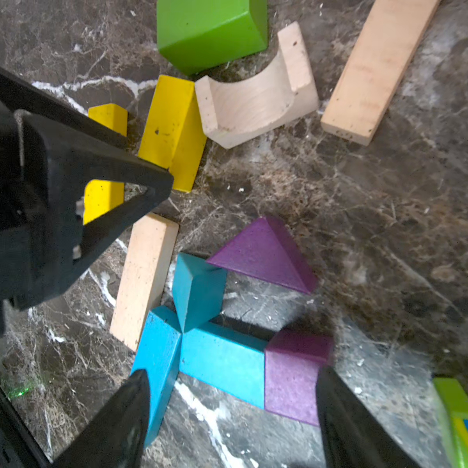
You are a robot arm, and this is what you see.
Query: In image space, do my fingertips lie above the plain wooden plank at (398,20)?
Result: No
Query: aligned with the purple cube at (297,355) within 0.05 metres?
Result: Yes
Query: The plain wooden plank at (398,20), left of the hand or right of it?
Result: right
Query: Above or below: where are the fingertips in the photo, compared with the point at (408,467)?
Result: Above
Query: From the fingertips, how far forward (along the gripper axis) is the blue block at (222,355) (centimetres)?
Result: 4.5
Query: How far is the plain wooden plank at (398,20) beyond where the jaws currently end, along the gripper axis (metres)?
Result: 0.081
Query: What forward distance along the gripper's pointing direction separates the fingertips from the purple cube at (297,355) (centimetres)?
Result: 2.2
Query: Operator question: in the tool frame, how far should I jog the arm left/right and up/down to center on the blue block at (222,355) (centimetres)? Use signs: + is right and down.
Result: (-0.7, 4.1)
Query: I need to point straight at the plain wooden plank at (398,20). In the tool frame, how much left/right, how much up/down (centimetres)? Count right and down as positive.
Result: (7.3, -11.4)
